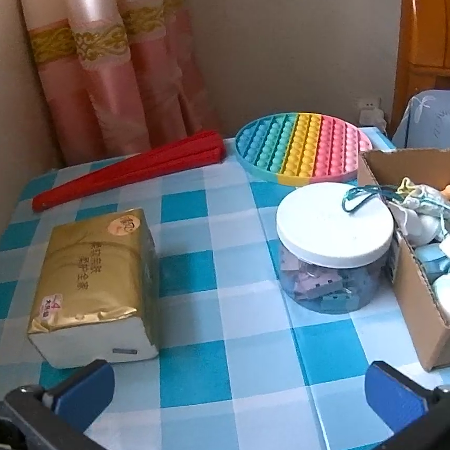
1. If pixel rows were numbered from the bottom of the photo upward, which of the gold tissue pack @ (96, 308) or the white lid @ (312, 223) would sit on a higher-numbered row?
the white lid
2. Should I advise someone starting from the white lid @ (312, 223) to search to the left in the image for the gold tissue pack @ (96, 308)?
yes
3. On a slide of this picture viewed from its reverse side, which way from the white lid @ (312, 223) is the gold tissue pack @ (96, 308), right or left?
right
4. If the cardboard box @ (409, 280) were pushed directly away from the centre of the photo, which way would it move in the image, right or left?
right
